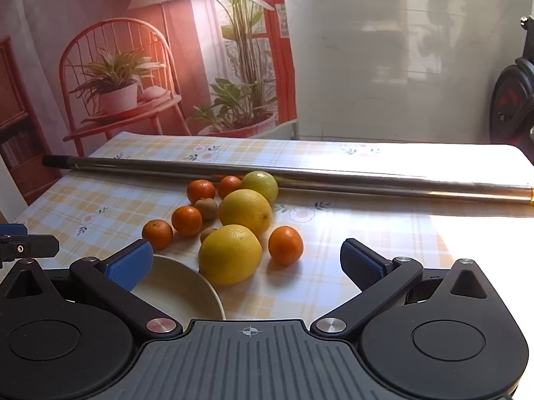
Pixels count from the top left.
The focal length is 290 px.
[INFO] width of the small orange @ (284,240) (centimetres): 3.5
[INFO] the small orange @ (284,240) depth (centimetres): 27.3
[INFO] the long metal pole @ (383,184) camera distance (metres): 0.329
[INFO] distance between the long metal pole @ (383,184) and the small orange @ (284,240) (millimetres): 152
